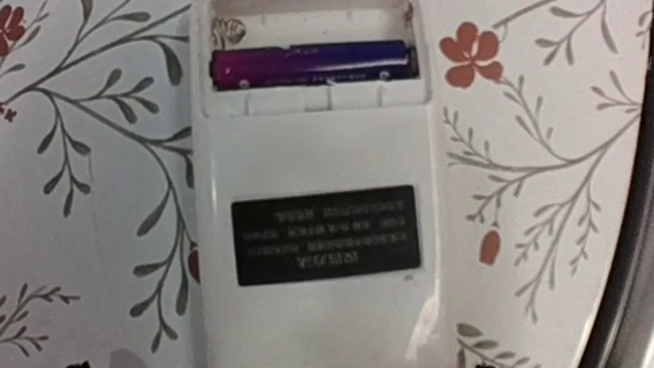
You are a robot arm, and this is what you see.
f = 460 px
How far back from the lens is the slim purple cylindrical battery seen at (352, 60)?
About 9.7 cm.
